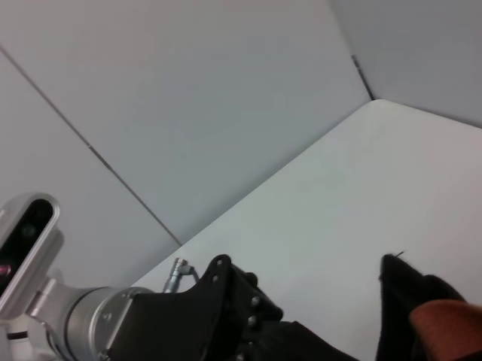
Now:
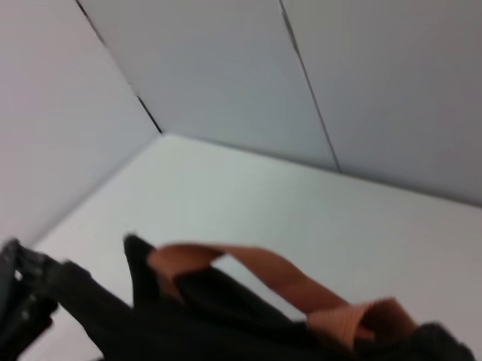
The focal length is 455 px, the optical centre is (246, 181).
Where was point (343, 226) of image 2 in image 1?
out of view
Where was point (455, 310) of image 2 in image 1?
out of view
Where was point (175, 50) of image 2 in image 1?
out of view
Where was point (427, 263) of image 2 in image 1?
out of view
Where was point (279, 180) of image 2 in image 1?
out of view
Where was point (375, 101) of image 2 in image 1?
out of view
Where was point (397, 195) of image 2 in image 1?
out of view
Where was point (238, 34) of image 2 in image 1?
out of view
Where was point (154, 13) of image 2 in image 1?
out of view
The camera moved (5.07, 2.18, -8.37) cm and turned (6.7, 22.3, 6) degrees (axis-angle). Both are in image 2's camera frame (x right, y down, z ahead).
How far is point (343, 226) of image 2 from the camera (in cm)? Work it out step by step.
Same point in image 1: out of view, so can't triangulate
Depth by eye ≈ 52.1 cm
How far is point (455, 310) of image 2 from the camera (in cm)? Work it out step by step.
Same point in image 1: out of view, so can't triangulate
Depth by eye ≈ 39.9 cm
